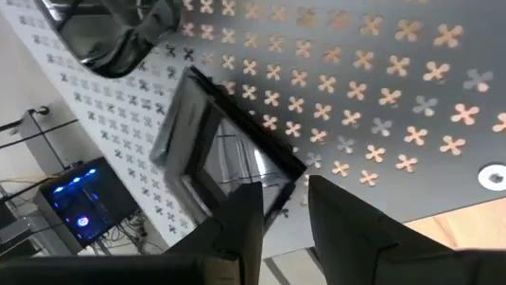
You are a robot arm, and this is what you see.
A puck slides from the wavy-rimmed plate near (x=109, y=26) horizontally toward the left border of the image. Will it go over the image's central vertical line?

No.

Within the frame, could more equal-width items be lined up side by side to the right of the wavy-rimmed plate near (x=109, y=26) than to its left?

Yes.

